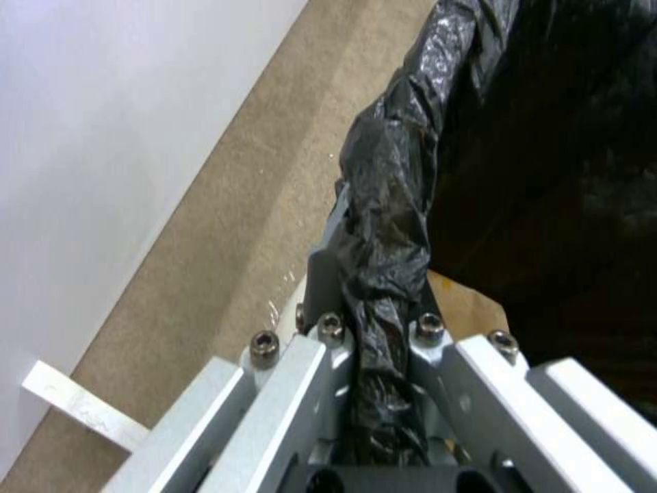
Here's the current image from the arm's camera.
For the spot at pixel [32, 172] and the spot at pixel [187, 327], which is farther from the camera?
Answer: The spot at pixel [187, 327].
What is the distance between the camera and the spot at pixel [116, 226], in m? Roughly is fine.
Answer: Roughly 0.42 m.
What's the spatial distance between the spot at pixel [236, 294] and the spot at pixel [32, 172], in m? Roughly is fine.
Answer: Roughly 0.32 m.
